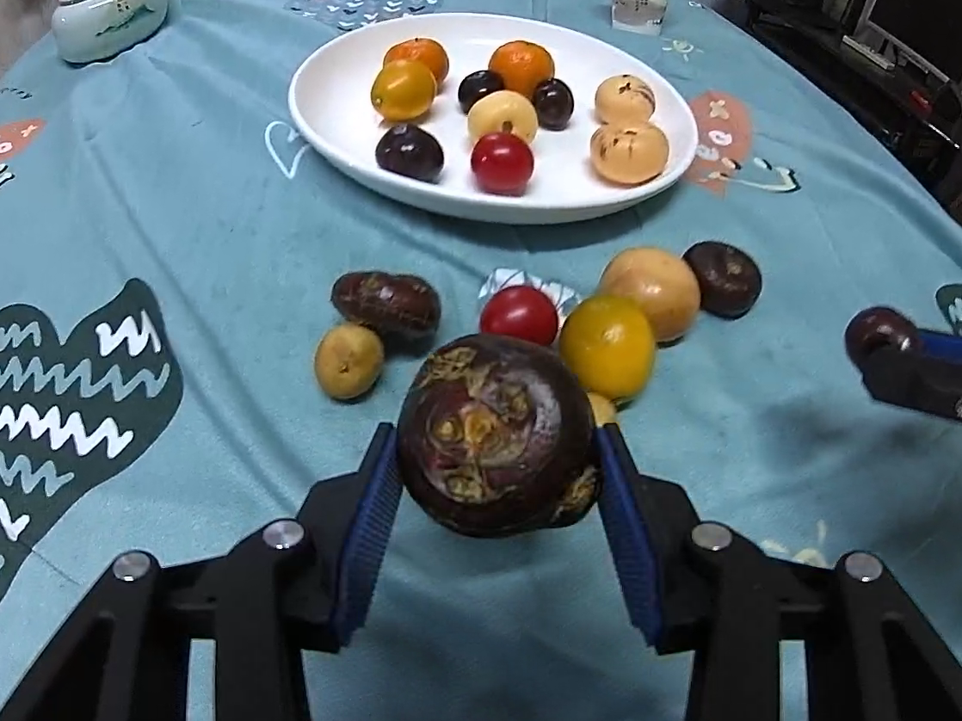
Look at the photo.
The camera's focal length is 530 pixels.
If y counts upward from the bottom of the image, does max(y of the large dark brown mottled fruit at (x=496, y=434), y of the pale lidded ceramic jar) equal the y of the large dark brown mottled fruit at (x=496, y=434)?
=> no
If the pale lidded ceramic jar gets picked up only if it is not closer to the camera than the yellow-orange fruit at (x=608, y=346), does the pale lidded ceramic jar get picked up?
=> yes
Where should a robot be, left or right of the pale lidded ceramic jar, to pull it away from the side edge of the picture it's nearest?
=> right
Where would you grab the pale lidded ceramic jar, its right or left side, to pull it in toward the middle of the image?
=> right
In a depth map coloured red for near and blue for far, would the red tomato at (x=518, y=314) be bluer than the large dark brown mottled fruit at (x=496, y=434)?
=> yes
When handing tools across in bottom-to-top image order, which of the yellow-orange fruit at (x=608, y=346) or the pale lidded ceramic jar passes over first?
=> the yellow-orange fruit
